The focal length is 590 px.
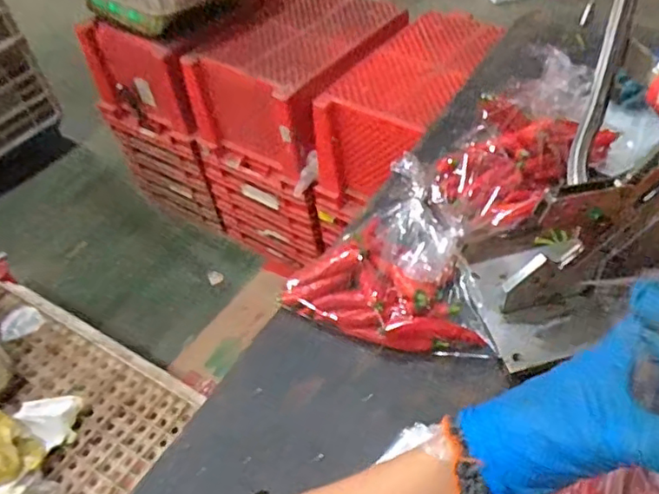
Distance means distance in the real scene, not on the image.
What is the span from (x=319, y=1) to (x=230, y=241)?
2.440 feet

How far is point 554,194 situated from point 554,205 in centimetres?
1.0

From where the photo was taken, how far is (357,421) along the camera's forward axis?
58.1 cm

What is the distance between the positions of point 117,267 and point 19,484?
1215mm

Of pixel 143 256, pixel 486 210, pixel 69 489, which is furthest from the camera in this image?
pixel 143 256

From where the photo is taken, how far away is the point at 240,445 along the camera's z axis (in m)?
0.574

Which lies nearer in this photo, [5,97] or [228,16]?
[228,16]

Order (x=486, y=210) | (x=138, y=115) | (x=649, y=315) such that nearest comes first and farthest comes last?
(x=649, y=315) < (x=486, y=210) < (x=138, y=115)

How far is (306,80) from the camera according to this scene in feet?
4.689

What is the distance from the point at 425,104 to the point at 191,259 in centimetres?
92.8

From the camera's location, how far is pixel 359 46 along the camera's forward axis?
1.480 meters

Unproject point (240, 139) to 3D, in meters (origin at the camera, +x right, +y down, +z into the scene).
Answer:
(-0.228, -0.286, 1.611)

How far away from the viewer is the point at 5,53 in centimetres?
210.6

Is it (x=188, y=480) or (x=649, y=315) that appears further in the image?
(x=188, y=480)

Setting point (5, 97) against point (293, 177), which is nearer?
point (293, 177)

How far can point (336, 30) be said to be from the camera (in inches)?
61.79

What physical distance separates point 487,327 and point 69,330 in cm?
68.5

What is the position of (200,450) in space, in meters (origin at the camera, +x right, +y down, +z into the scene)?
(-0.123, 0.198, 0.578)

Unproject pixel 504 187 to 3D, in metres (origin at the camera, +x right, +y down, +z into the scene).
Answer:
(0.222, -0.075, 0.718)

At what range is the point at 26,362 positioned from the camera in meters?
0.952

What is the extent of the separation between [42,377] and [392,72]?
0.978m

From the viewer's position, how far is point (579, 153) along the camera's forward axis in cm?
59.0

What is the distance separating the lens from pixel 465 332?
59.6 centimetres
